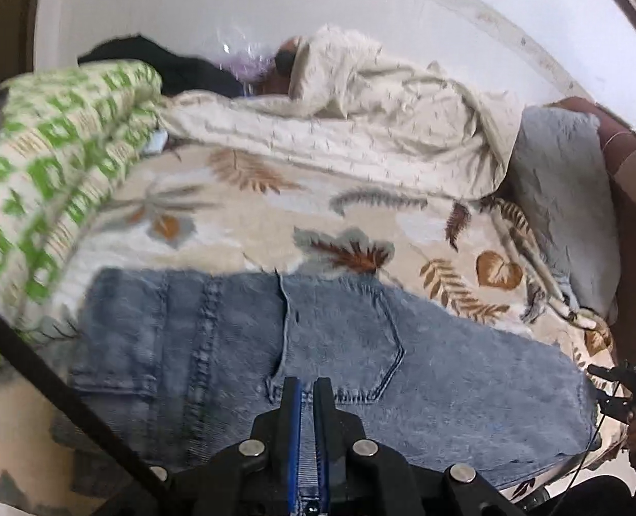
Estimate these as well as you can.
<question>Length of the straight line joining pixel 223,224 and pixel 211,403? Measure in cm.</question>
<answer>24.2</answer>
<question>For this image, determine the depth of pixel 211,403. Measure in cm.</question>
<answer>16.6</answer>
<question>Identify the one closer to the camera: pixel 147,311 or pixel 223,224.</question>
<answer>pixel 147,311</answer>
<question>In terms of distance to the camera, which is greater: pixel 525,247 or pixel 156,460?</question>
<answer>pixel 525,247</answer>
<question>At what distance from the camera does pixel 458,479 appear? Measure in cm.</question>
<answer>5.5</answer>
<question>How far away does pixel 372,84 sit from the point where this was shot? Measure in cm.</question>
<answer>62.7</answer>
